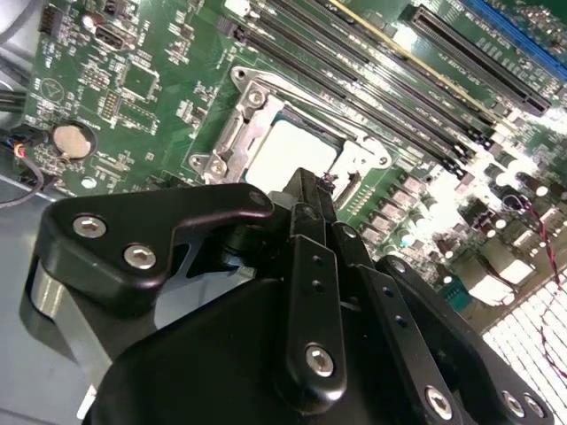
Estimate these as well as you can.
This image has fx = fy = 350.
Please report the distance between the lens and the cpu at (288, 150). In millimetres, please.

194

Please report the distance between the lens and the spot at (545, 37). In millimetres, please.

167

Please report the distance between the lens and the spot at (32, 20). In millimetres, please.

183

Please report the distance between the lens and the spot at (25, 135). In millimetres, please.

188

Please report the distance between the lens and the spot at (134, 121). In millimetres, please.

195

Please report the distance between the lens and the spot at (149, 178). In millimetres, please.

212

